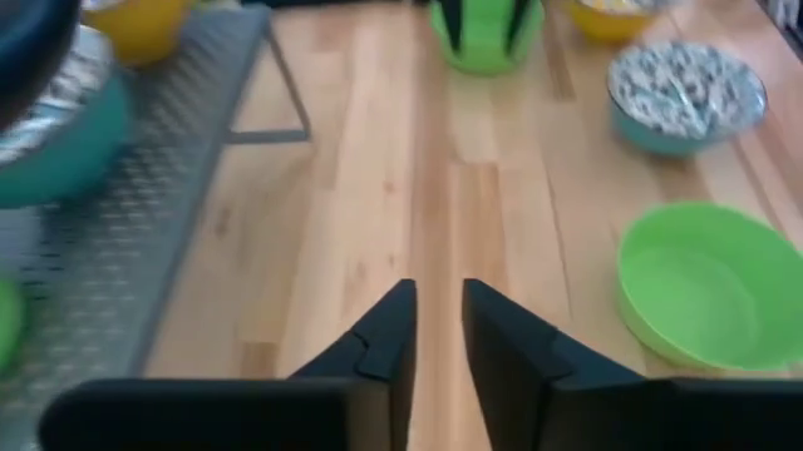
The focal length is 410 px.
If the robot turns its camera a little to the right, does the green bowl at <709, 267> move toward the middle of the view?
yes
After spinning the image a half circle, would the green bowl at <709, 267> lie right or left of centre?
left
